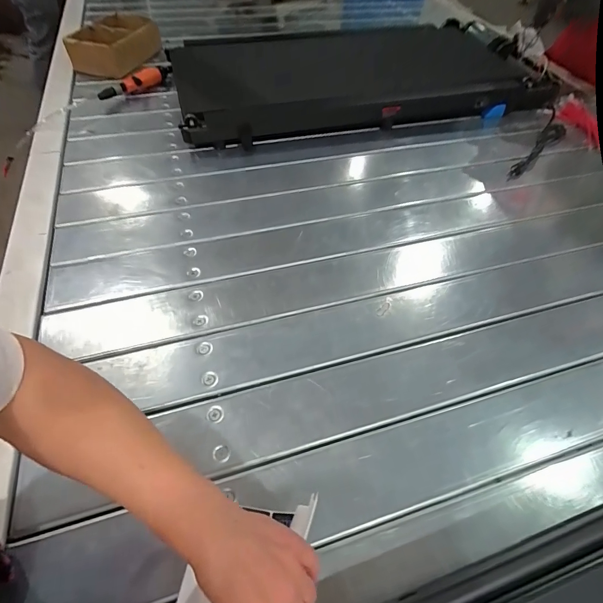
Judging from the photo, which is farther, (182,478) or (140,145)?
(140,145)

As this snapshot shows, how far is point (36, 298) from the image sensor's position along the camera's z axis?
1.951 ft

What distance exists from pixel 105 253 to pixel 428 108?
0.879 m

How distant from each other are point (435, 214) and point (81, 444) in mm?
729

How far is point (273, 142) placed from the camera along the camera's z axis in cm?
90.1

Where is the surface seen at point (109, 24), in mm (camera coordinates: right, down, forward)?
(-566, -816, 1061)

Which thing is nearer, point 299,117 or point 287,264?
point 287,264

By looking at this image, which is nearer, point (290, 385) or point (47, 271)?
point (290, 385)

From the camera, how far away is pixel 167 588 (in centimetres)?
36.3

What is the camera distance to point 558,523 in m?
0.414

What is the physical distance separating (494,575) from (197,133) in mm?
897

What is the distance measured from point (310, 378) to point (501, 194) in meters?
0.712

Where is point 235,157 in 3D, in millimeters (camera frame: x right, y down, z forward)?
(-153, -330, 827)

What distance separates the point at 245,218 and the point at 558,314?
1.926 feet

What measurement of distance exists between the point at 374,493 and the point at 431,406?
0.141 meters

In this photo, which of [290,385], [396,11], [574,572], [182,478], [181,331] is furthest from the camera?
[396,11]

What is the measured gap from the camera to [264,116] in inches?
32.58

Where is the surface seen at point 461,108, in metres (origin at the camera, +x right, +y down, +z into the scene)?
(0.446, -0.537, 1.001)

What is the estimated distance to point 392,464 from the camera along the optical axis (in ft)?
1.462

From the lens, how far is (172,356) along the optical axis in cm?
52.0

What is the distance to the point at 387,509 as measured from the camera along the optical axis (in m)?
0.416

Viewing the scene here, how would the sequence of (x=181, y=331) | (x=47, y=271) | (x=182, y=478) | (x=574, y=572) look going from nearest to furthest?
(x=182, y=478), (x=574, y=572), (x=181, y=331), (x=47, y=271)

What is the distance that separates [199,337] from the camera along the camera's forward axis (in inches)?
21.31
